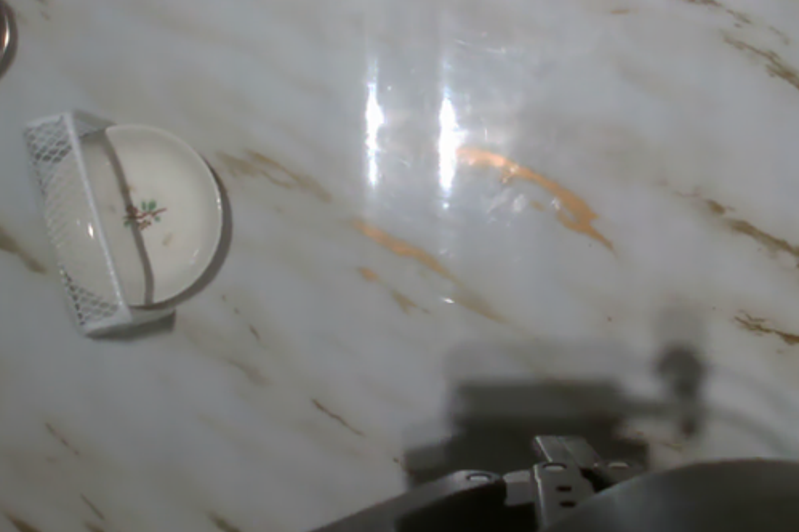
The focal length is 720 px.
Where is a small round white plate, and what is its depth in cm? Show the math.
Location: (154, 185)
Edges: (134, 126), (186, 291)
Size in pixels = sqrt((186 - 134)^2 + (291 - 126)^2) = 173 px
Actual size ≈ 9.8 cm
Depth = focal length * actual size / size in pixels = 720 * 9.8 / 173 = 40.8 cm
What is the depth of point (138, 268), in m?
0.43
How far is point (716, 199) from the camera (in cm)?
42.3
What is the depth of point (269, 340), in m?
0.43
